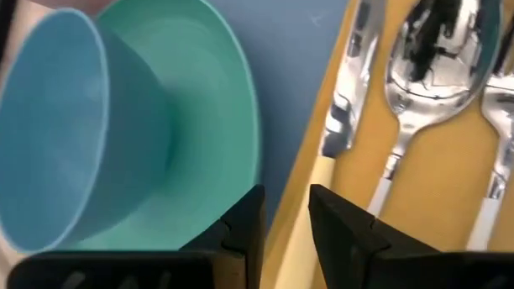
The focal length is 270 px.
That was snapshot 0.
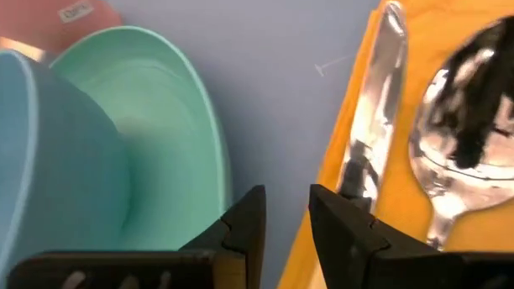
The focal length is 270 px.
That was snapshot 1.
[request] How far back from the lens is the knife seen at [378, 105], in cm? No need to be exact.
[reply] Roughly 12 centimeters.
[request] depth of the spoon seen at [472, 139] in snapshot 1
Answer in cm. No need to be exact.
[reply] Maybe 10 centimeters.
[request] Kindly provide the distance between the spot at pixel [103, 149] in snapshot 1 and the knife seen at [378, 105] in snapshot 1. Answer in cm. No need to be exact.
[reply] Close to 13 centimeters.
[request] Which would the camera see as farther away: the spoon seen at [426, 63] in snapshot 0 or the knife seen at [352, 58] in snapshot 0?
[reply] Farther: the knife
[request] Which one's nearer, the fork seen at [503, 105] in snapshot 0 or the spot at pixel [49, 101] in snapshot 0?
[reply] The fork seen at [503, 105] in snapshot 0 is the nearer one.
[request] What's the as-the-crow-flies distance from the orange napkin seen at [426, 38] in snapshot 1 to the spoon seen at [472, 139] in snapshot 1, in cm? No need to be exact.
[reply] Close to 5 centimeters.
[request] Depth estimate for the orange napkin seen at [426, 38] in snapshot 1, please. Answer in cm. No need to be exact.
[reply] Roughly 12 centimeters from the viewpoint.
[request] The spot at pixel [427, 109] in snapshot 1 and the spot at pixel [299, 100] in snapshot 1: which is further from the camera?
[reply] The spot at pixel [299, 100] in snapshot 1, by depth.
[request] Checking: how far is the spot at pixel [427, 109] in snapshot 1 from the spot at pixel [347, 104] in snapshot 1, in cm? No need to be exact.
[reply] Around 4 centimeters, point to point.
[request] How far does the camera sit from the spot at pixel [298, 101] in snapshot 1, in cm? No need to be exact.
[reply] That's 15 centimeters.
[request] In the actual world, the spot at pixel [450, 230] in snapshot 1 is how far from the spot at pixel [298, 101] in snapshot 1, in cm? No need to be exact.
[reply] It comes to 9 centimeters.
